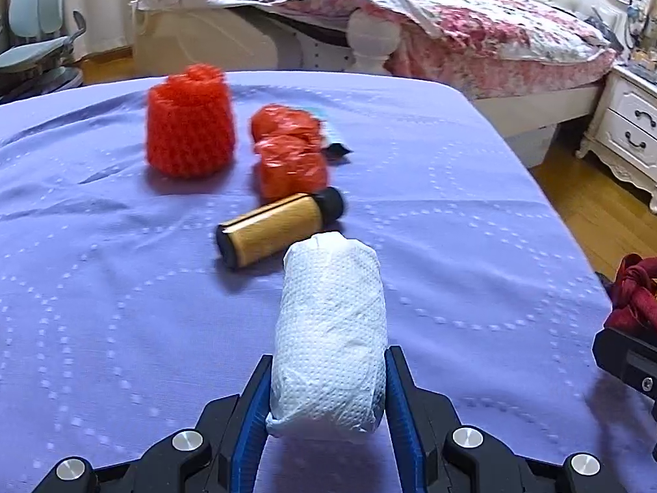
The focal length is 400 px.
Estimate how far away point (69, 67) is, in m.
1.815
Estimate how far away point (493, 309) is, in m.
0.185
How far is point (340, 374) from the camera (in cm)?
9.9
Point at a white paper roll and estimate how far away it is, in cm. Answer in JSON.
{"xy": [333, 338], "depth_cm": 10.4}
